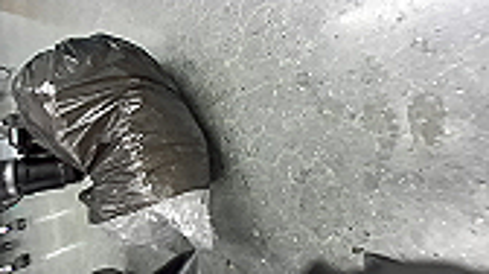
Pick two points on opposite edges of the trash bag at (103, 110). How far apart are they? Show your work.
Real span ≈ 21.1 cm
Edges: (66, 42), (154, 203)
Span in the image = √((154 - 66)² + (203 - 42)²) = 183 px
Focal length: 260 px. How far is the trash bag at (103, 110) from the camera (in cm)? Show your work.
Depth = focal length · real span / span in the image = 260 · 21.1 / 183 = 30.0 cm
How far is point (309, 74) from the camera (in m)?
0.310
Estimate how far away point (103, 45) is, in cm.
31.4
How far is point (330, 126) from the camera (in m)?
0.296
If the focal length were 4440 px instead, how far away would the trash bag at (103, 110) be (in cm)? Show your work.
Depth = focal length · real span / span in the image = 4440 · 21.1 / 183 = 511.9 cm
